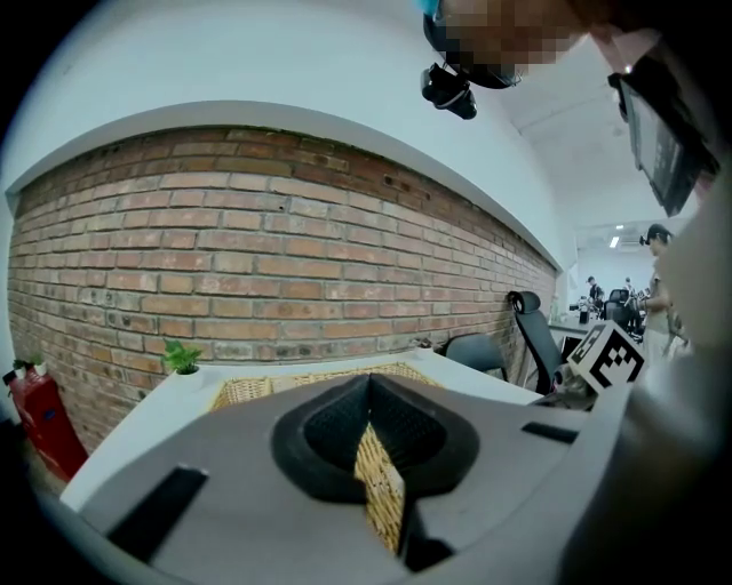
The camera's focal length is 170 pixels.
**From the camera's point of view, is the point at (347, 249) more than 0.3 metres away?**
Yes

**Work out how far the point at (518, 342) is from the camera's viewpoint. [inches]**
44.1 inches

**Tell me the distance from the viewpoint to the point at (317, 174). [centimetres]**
45.3 centimetres

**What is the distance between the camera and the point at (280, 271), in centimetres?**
42.9 centimetres

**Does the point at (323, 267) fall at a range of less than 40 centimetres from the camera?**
No

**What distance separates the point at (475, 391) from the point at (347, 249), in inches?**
19.9 inches

